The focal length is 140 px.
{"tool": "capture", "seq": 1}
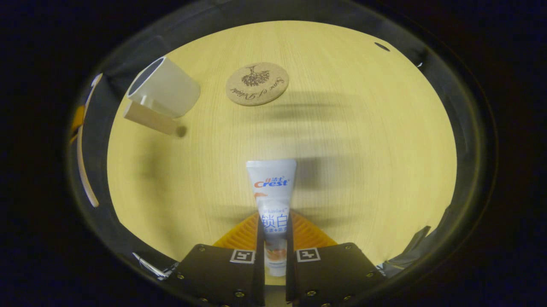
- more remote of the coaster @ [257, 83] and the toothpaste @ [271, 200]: coaster
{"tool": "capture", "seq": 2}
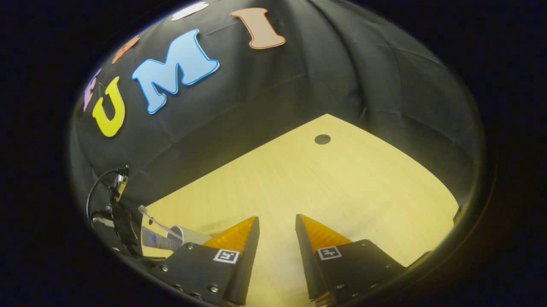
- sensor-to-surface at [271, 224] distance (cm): 30.6
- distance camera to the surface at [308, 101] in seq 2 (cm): 54.7
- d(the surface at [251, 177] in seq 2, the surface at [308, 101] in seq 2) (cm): 44.7
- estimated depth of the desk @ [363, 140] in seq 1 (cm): 13.3
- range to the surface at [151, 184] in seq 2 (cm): 60.7
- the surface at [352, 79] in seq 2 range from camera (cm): 45.2
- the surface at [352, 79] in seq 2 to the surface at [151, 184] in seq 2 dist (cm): 124.6
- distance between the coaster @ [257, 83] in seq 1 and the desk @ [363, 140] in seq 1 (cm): 15.0
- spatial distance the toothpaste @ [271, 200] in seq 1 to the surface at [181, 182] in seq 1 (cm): 12.2
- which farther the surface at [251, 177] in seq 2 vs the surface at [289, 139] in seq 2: surface at [289, 139] in seq 2
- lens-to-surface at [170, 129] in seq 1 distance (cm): 12.7
